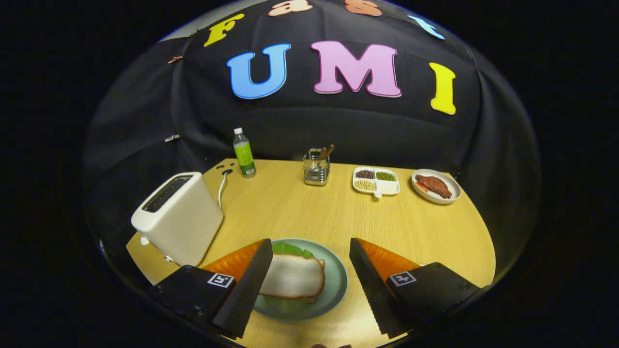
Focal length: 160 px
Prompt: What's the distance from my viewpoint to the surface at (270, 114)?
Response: Around 25 inches.

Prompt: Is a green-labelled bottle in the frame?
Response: Yes.

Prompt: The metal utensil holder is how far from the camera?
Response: Estimated at 20 inches.

